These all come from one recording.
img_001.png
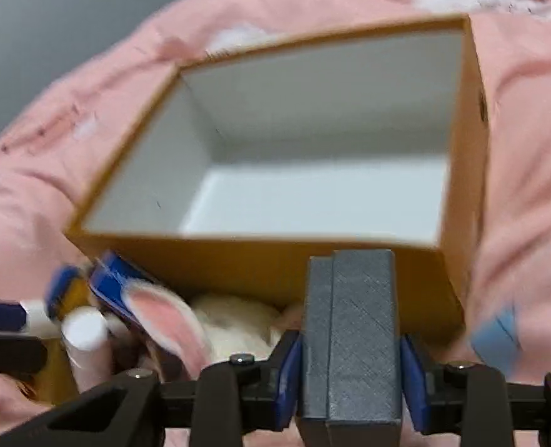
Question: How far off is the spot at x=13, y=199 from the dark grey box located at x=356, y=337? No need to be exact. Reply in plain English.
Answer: Between the dark grey box located at x=356, y=337 and the spot at x=13, y=199, the distance is 41 cm.

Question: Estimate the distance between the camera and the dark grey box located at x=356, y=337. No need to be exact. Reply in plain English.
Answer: Relative to the camera, the dark grey box located at x=356, y=337 sits at a depth of 12 cm.

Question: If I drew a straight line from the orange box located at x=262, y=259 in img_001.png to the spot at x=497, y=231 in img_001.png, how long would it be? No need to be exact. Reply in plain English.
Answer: The direct distance between the orange box located at x=262, y=259 in img_001.png and the spot at x=497, y=231 in img_001.png works out to 15 cm.

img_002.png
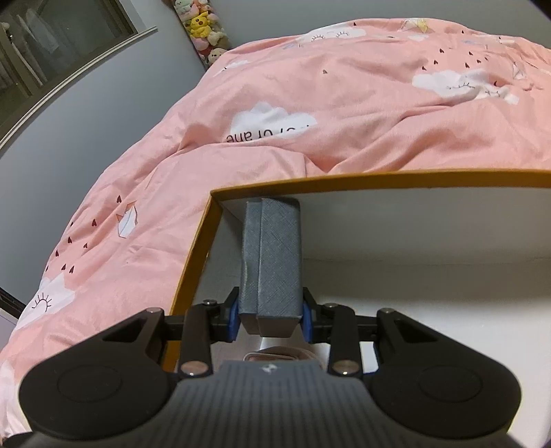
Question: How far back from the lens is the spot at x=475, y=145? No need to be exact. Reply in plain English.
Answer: Seen from the camera, the spot at x=475, y=145 lies at a depth of 23 cm.

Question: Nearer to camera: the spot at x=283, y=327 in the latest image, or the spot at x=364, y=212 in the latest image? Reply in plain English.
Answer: Between the spot at x=283, y=327 in the latest image and the spot at x=364, y=212 in the latest image, the one that comes first in depth is the spot at x=283, y=327 in the latest image.

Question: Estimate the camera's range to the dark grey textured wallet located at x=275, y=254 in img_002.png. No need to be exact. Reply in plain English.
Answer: By my estimate, the dark grey textured wallet located at x=275, y=254 in img_002.png is 13 cm from the camera.

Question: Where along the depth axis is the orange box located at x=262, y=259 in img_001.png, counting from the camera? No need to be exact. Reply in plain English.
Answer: The distance from the camera to the orange box located at x=262, y=259 in img_001.png comes out to 27 cm.

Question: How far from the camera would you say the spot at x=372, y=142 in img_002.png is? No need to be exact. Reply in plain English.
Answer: The z-distance from the camera to the spot at x=372, y=142 in img_002.png is 29 cm.

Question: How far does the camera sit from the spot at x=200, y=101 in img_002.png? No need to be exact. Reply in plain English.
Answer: The z-distance from the camera to the spot at x=200, y=101 in img_002.png is 40 cm.

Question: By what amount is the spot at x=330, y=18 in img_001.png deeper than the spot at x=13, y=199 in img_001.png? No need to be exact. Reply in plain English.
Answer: The difference in camera distance, the spot at x=330, y=18 in img_001.png minus the spot at x=13, y=199 in img_001.png, is 23 cm.

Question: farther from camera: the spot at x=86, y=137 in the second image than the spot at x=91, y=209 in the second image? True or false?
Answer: true

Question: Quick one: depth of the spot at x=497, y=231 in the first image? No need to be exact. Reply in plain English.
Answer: The distance from the camera to the spot at x=497, y=231 in the first image comes out to 28 cm.

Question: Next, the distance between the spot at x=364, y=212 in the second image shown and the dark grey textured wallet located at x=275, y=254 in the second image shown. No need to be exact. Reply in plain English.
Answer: The 3D distance between the spot at x=364, y=212 in the second image shown and the dark grey textured wallet located at x=275, y=254 in the second image shown comes to 6 cm.

